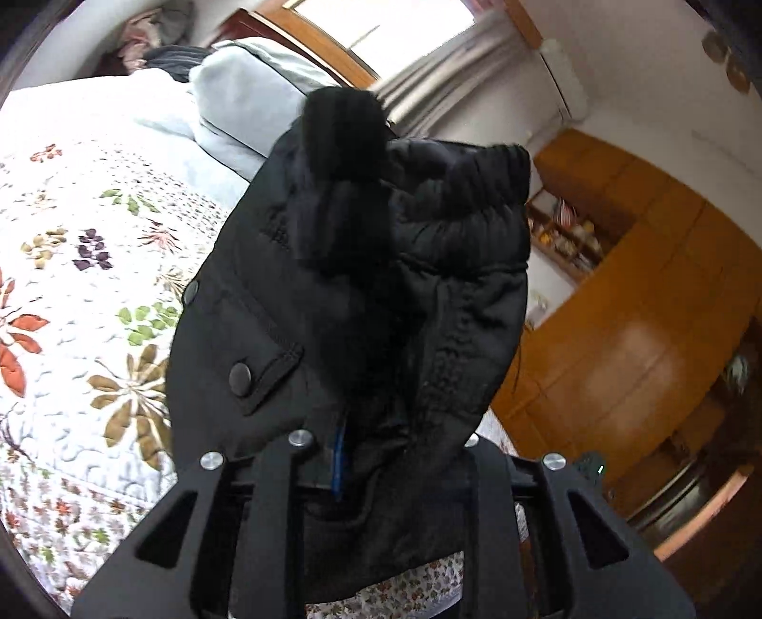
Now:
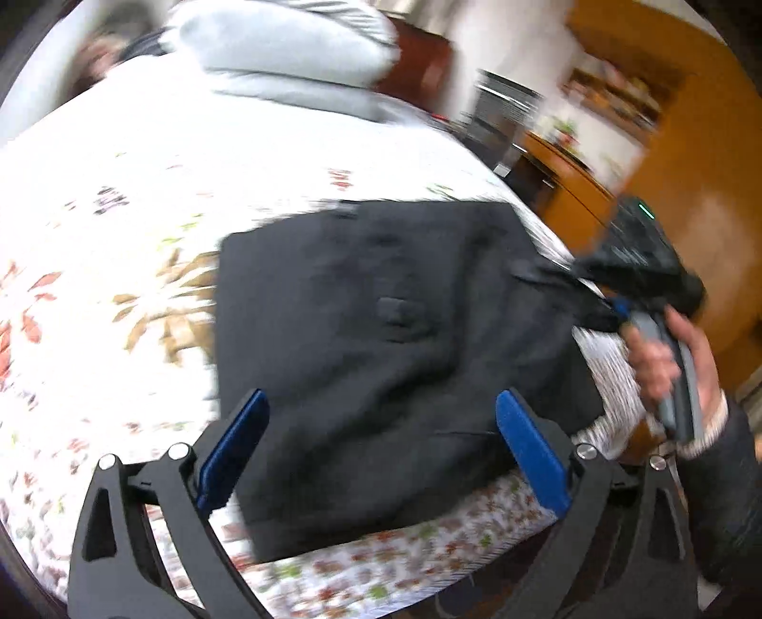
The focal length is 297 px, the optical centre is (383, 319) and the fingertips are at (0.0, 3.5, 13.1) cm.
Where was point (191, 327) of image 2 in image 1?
[159, 433]
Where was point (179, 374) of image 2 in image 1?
[156, 474]
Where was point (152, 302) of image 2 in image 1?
[128, 397]
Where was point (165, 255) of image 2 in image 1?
[136, 352]
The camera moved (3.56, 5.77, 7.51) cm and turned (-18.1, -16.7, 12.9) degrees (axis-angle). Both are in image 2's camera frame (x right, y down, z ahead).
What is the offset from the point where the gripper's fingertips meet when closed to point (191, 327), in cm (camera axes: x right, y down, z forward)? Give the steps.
Match in image 1: (159, 433)
Lens distortion: too large to triangulate
Estimated depth ≈ 18.9 cm
Right of the camera ≈ -14.4 cm
Down from the camera ≈ 0.6 cm
From the fingertips = (right, down, depth) − fingertips = (-14.4, 0.6, 18.9) − (0.0, 3.5, 13.1) = (-14.4, -2.9, 5.8) cm
Would the fingertips close on that exact spot? no
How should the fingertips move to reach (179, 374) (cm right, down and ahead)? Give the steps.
Match in image 1: (156, 474)
Lens distortion: too large to triangulate
Estimated depth ≈ 16.1 cm
Right of the camera ≈ -13.5 cm
Down from the camera ≈ 3.6 cm
From the fingertips = (right, down, depth) − fingertips = (-13.5, 3.6, 16.1) − (0.0, 3.5, 13.1) = (-13.5, 0.1, 3.0) cm
Would the fingertips close on that exact spot? no
